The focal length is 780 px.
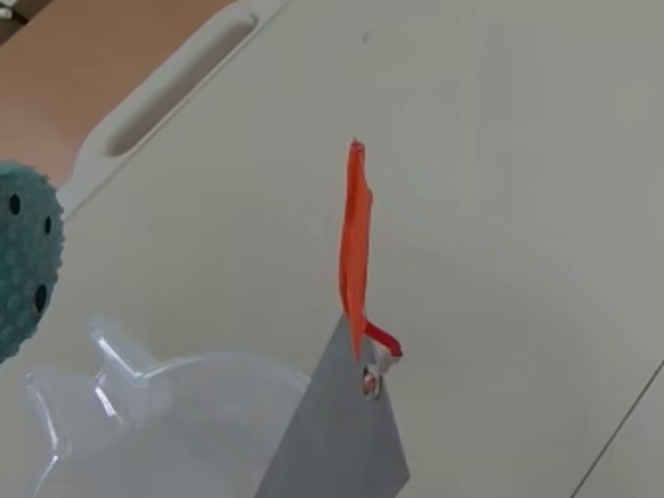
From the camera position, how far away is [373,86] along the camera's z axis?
1.197 feet

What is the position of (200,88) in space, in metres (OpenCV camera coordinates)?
(-0.065, -0.081, 0.399)

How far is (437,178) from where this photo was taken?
13.03 inches

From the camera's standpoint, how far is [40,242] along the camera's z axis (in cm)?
11.2

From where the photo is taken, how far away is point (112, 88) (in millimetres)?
756

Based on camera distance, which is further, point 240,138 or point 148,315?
point 240,138

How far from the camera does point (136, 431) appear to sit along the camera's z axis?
23.8cm

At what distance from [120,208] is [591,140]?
0.22 meters

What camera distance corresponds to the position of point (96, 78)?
0.77m

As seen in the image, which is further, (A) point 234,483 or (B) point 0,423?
(B) point 0,423

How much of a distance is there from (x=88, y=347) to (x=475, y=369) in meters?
0.17

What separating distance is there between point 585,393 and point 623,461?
1.03 inches

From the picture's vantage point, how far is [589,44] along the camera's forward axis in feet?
1.10

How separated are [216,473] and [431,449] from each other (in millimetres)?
74

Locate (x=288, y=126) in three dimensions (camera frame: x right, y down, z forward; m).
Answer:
(-0.020, -0.058, 0.371)

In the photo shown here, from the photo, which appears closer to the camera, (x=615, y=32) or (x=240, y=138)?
(x=615, y=32)

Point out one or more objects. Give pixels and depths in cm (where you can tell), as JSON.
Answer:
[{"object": "bench", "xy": [639, 4], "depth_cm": 33.5}, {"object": "clear beaker", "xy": [102, 471]}, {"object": "flat grey metal plate", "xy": [322, 491]}]

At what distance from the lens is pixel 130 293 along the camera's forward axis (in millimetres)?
357
